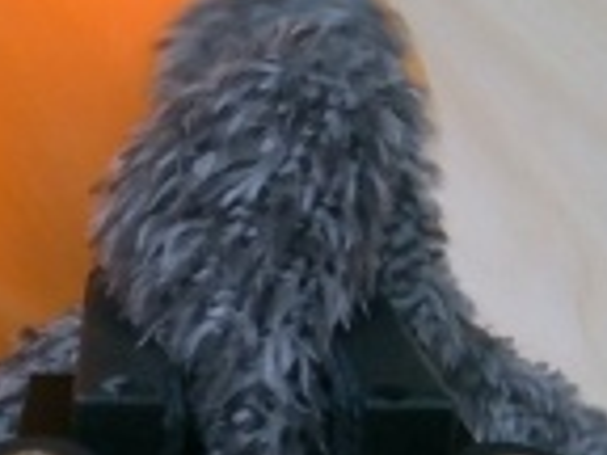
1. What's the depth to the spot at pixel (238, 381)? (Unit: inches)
approximately 3.1 in
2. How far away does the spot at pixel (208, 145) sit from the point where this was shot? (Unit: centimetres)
approximately 8.9 cm
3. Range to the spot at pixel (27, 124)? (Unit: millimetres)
approximately 105 mm
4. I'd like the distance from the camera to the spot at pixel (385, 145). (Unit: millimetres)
approximately 96 mm
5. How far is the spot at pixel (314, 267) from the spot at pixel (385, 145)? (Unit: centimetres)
approximately 1.7 cm
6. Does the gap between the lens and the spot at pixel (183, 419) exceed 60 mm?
yep
